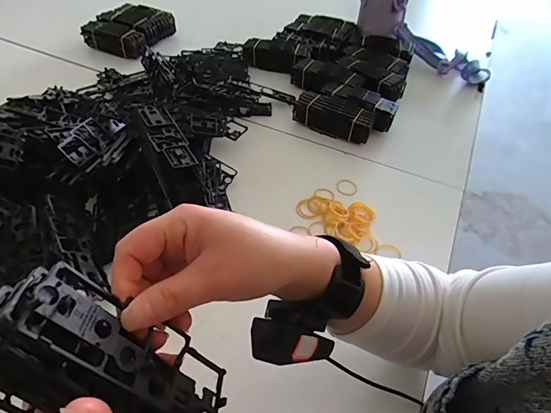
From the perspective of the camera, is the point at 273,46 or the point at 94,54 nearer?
the point at 273,46

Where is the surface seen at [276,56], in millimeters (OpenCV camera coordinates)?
(2, -281, 718)

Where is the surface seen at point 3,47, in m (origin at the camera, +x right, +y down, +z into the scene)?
(-0.555, -0.324, 0.782)

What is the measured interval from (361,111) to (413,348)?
403 mm

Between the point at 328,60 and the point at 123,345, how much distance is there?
2.142 feet

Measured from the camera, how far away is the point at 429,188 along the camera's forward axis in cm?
59.1

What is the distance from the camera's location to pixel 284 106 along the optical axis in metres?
0.673

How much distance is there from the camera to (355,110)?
612 millimetres

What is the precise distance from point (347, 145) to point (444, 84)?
0.343 meters

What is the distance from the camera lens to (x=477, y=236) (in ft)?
4.987

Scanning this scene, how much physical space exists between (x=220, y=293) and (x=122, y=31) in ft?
2.298

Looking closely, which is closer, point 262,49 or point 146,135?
point 146,135

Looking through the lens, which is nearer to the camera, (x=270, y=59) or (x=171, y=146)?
(x=171, y=146)

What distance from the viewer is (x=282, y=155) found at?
632mm

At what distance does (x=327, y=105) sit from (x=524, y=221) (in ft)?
4.441

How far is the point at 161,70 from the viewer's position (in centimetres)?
66.6

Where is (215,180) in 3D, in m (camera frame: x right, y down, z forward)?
(-0.082, -0.036, 0.526)

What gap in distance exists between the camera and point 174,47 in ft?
2.755

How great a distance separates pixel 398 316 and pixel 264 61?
58.0 centimetres

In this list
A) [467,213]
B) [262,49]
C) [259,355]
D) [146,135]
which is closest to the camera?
[259,355]

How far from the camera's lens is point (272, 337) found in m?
0.260

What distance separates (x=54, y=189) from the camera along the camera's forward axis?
48.2 centimetres

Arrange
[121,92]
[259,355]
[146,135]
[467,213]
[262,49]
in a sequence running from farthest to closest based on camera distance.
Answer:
[467,213], [262,49], [121,92], [146,135], [259,355]
